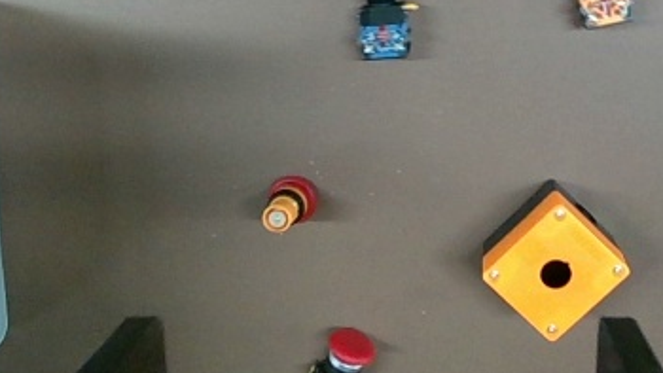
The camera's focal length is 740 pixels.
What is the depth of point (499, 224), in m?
0.572
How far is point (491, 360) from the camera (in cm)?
59.3
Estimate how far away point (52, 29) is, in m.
0.564
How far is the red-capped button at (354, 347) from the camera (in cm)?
59.2
